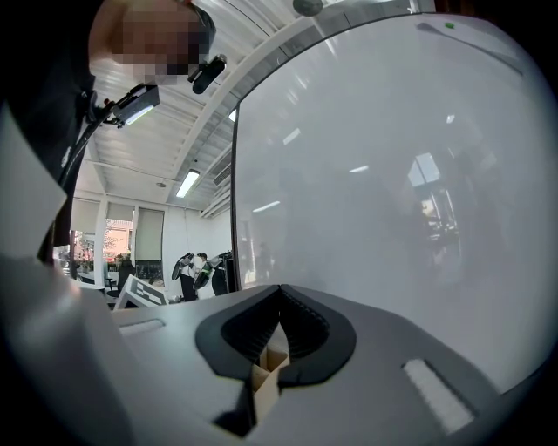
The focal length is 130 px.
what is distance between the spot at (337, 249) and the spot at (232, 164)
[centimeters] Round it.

33

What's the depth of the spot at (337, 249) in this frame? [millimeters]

156

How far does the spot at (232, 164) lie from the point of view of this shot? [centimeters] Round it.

34

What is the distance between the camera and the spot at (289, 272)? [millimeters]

194

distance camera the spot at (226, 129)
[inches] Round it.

64

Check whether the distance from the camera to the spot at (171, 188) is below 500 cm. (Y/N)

Y

